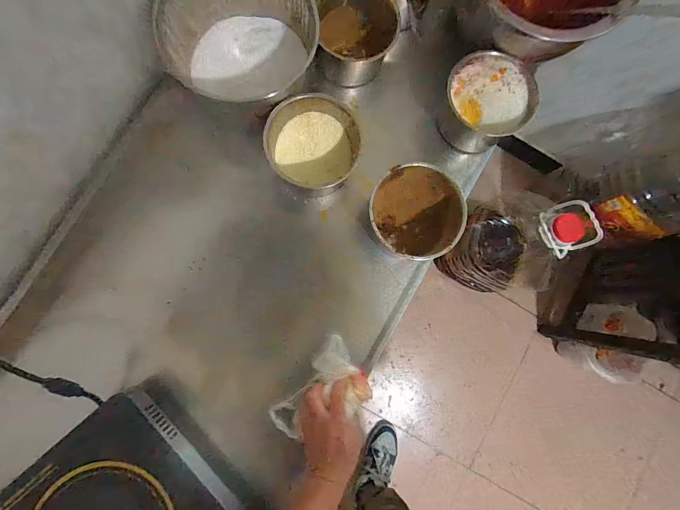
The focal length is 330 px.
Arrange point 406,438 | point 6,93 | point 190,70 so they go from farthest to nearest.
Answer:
point 406,438 > point 190,70 > point 6,93

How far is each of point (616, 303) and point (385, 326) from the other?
3.320 ft

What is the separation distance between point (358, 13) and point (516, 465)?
143.4cm

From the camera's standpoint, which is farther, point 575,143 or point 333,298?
point 575,143

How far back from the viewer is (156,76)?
0.53 meters

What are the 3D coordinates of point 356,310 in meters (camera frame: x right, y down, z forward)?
(0.031, 0.102, 0.616)

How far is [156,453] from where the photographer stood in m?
0.48

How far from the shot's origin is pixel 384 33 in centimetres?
59.0

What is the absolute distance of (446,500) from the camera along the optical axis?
3.901 feet

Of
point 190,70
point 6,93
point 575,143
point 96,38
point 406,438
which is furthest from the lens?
point 406,438

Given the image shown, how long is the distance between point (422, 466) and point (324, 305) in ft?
3.08

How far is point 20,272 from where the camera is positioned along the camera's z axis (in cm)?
51.7

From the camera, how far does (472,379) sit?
4.043ft

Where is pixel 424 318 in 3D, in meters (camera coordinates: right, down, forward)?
(0.313, 0.234, 1.228)

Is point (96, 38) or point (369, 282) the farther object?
point (369, 282)

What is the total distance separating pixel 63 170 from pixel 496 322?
1344 millimetres

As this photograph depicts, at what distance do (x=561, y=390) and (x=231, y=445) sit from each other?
120.1 cm

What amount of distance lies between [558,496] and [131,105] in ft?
5.36

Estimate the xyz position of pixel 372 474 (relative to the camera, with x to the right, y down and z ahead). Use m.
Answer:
(0.105, 0.707, 1.072)

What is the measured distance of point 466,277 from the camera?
42.56 inches

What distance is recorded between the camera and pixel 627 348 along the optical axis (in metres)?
1.14

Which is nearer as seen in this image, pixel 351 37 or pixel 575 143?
pixel 351 37

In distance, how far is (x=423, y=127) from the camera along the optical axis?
649 mm
